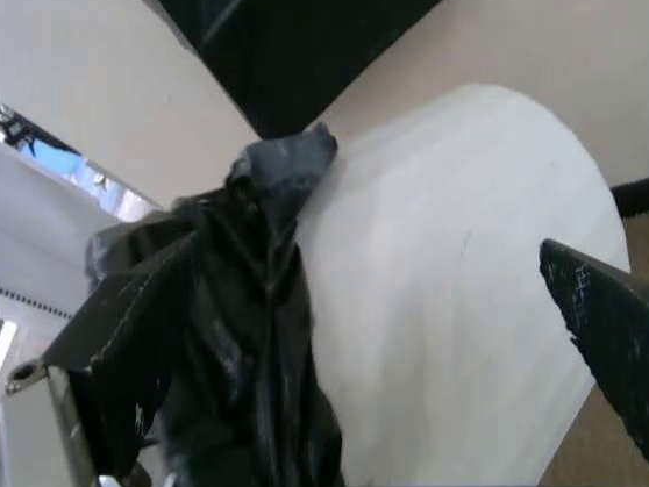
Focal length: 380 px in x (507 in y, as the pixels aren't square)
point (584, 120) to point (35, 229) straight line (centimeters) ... 128
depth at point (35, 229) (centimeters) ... 105
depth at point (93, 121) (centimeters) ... 57
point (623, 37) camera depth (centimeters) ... 35
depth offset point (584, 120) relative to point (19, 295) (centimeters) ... -59
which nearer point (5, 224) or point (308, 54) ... point (308, 54)
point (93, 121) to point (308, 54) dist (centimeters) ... 40
